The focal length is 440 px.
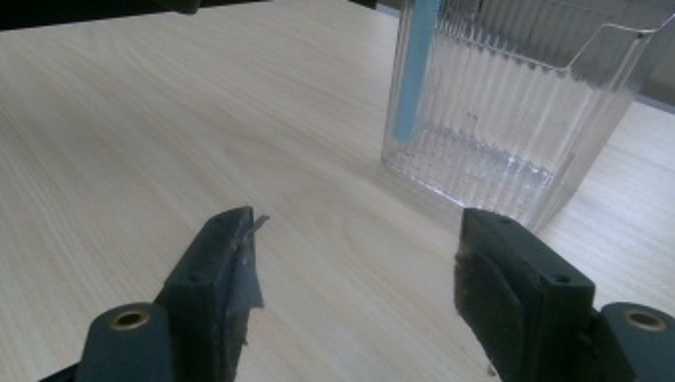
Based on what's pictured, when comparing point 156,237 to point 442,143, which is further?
point 442,143

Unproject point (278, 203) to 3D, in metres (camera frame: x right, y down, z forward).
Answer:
(-0.031, 0.006, 0.226)

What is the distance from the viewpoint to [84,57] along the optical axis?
344 millimetres

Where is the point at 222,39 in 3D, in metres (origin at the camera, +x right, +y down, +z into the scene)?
(-0.110, -0.145, 0.414)

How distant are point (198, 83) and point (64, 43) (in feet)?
0.449

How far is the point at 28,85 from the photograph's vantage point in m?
0.297

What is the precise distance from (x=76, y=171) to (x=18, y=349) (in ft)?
0.363

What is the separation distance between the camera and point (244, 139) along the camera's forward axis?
0.274 metres

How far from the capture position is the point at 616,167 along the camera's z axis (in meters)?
0.302

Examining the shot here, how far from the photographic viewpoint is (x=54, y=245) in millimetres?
184

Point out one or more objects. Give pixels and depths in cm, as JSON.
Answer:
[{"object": "blue handle", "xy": [414, 61], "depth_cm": 22.3}]

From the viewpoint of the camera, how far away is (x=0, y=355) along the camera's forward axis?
0.462ft

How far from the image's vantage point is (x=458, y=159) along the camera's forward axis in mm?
228

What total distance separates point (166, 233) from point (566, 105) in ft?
0.598

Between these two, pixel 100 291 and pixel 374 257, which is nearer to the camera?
pixel 100 291

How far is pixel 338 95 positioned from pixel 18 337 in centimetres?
26.0

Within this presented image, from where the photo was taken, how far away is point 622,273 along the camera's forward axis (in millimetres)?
213

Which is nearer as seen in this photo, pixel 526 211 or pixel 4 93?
pixel 526 211
